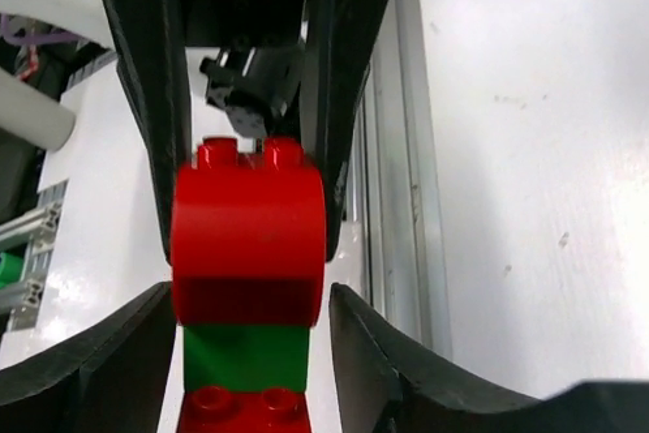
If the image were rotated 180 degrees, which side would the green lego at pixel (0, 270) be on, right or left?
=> Right.
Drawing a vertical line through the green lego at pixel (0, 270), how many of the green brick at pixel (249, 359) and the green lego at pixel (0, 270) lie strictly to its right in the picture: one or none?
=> One.
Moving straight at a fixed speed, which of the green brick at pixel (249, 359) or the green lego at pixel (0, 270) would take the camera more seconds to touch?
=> The green lego.
